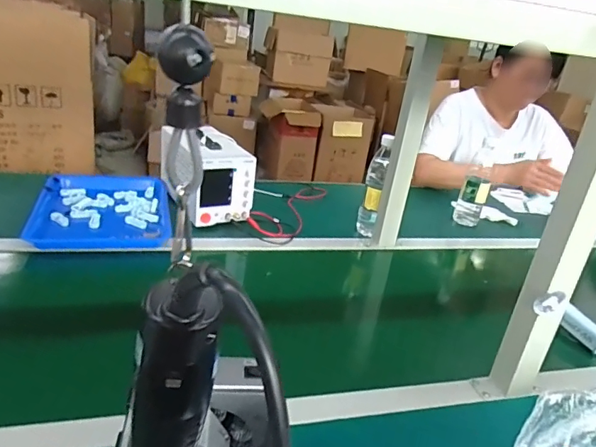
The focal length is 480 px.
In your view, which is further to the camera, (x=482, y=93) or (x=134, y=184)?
(x=482, y=93)

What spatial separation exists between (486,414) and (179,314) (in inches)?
22.65

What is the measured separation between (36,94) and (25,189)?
63.6 cm

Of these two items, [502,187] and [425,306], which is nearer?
[425,306]

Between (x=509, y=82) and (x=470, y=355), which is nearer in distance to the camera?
(x=470, y=355)

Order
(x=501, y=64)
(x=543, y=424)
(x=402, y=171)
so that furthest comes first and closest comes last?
(x=501, y=64) > (x=402, y=171) > (x=543, y=424)

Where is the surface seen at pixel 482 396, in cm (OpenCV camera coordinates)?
(25.2, 23.7, 65.8)

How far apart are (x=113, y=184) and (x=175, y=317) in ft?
3.49

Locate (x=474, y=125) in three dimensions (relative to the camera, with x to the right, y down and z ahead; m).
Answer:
(0.599, -0.334, 1.632)

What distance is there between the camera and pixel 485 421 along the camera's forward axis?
25.17 inches

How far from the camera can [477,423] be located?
638 millimetres

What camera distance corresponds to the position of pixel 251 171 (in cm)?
103.4

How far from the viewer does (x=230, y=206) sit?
1.04 meters

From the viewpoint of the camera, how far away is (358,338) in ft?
3.74

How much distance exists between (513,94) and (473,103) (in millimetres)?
125

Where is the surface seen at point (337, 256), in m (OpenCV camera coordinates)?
(0.095, 0.080, 1.162)

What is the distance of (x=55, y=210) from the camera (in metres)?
1.00

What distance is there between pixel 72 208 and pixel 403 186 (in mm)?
706

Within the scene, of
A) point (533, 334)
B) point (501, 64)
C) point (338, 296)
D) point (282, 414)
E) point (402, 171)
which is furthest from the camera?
point (501, 64)

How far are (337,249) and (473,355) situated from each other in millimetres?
369

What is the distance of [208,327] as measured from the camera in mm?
213

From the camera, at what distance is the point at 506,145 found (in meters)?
1.65

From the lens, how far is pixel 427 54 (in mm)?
931
